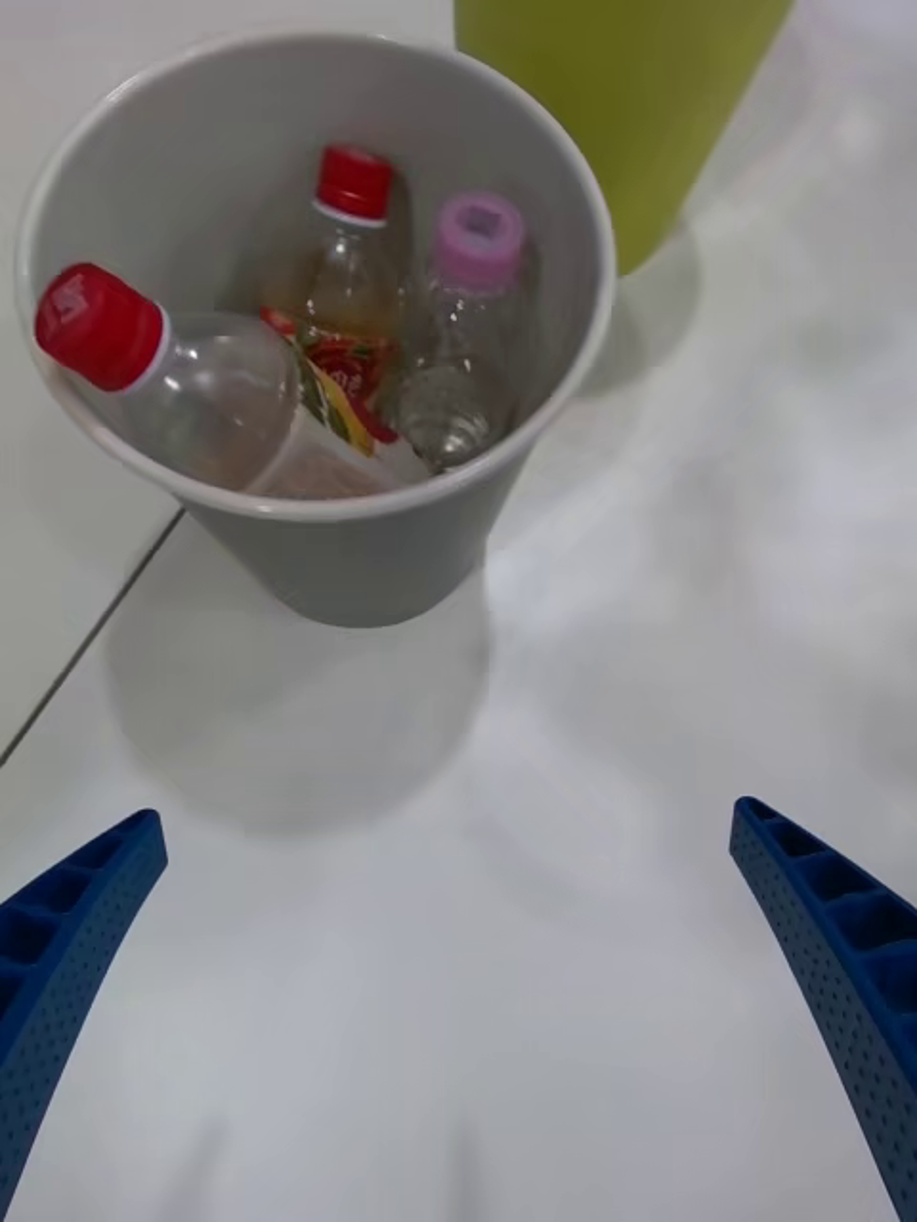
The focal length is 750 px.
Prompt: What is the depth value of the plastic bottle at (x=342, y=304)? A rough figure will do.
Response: About 33 cm from the camera.

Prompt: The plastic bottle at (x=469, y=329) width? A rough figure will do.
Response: Close to 5 cm.

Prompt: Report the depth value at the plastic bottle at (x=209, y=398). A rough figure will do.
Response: The plastic bottle at (x=209, y=398) sits about 24 cm away.

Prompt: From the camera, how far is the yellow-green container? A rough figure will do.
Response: Depth: 37 cm.

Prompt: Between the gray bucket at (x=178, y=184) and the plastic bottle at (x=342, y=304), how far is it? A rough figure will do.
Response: They're about 8 cm apart.

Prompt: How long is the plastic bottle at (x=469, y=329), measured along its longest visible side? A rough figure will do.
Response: Probably 12 cm.

